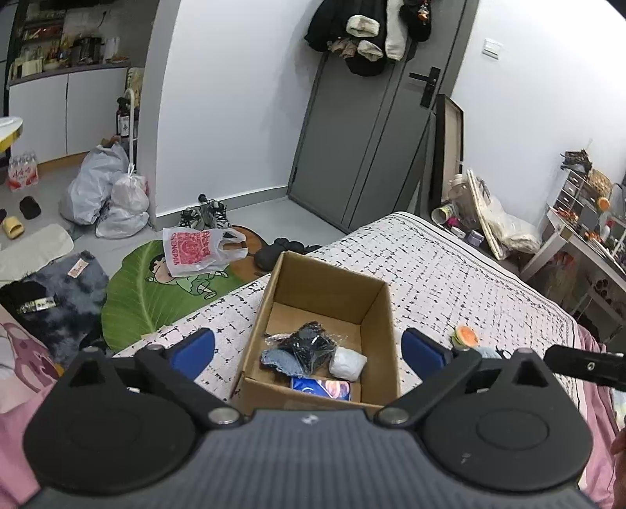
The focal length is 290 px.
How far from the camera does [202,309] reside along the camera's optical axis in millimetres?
397

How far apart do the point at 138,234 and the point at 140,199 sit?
17.0 centimetres

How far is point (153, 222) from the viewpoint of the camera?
124.2cm

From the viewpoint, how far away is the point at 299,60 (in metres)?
1.314

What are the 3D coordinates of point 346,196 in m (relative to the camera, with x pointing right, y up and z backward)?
(0.212, 0.373, -1.647)

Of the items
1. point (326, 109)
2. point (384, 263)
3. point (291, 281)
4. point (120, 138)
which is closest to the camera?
point (291, 281)

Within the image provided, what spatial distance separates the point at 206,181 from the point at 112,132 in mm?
1235

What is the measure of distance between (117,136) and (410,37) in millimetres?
1577

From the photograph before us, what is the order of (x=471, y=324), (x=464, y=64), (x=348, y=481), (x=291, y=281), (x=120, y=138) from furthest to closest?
(x=120, y=138), (x=464, y=64), (x=471, y=324), (x=291, y=281), (x=348, y=481)

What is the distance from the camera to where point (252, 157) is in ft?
4.969

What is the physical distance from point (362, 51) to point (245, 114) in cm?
65.0

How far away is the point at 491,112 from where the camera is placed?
0.995 m

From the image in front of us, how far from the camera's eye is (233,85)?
1148 millimetres

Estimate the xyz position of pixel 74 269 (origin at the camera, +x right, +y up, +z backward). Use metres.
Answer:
(-0.953, -0.032, -0.902)

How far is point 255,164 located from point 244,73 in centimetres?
54.1

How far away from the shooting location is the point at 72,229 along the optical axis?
3.476 ft

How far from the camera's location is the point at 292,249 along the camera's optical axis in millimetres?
1319

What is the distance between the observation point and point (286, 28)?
1111mm

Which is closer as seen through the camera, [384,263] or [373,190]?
[384,263]

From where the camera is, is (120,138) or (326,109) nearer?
(120,138)

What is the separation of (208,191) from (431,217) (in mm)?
1078

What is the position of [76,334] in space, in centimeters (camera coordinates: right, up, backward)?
(-75.8, -23.6, -70.2)

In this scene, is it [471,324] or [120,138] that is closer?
[471,324]
